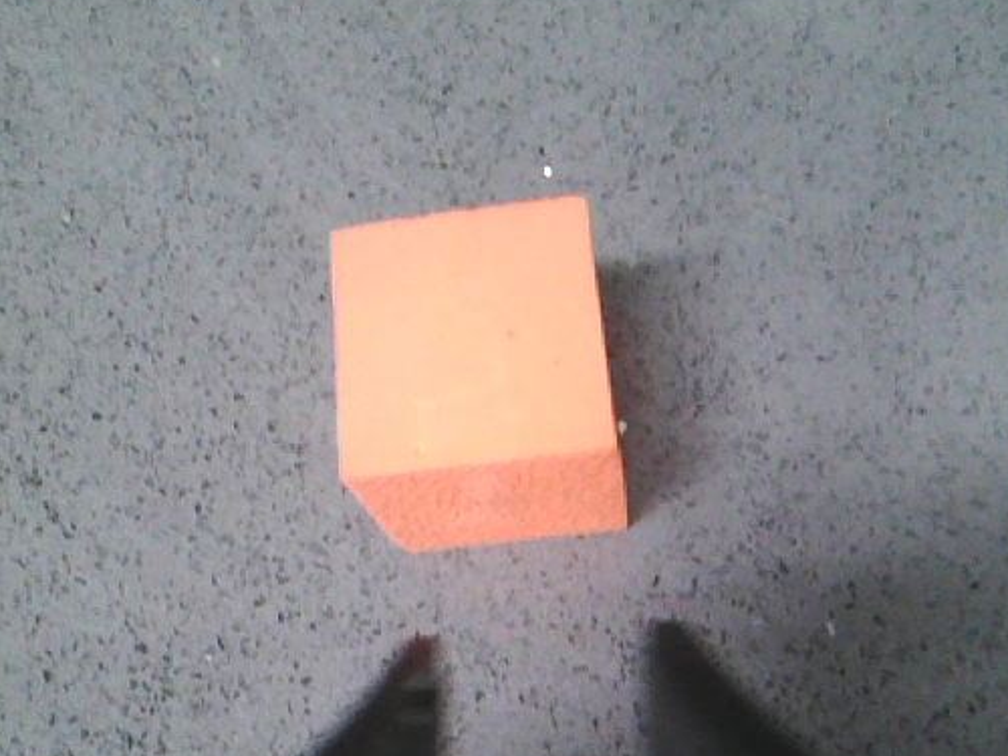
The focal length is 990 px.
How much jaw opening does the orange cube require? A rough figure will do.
6 cm

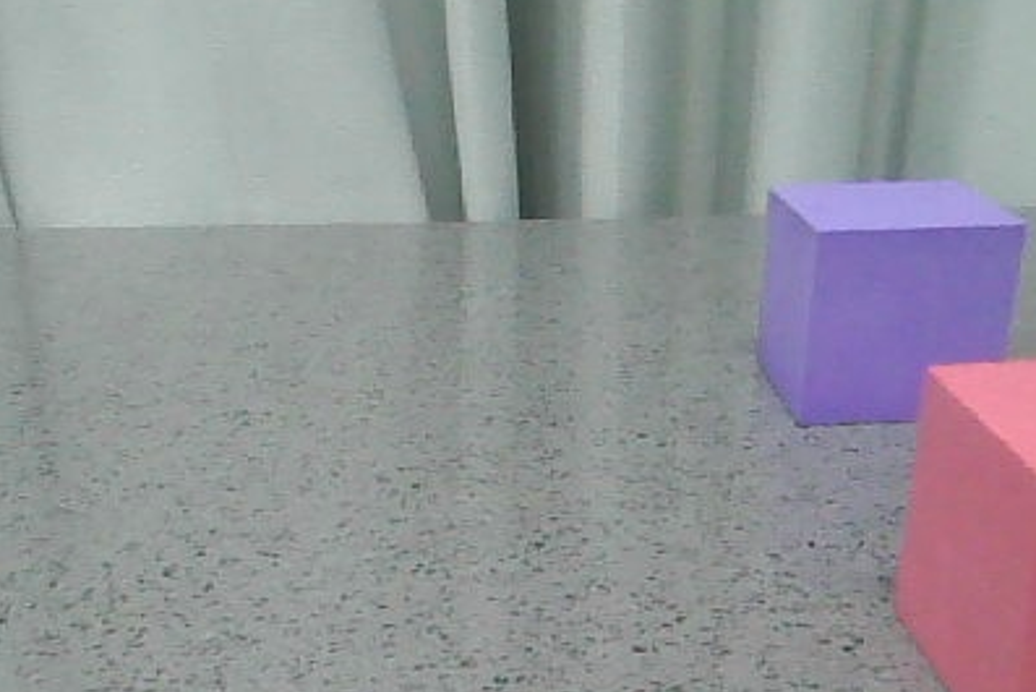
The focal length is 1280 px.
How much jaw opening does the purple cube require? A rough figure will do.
8 cm

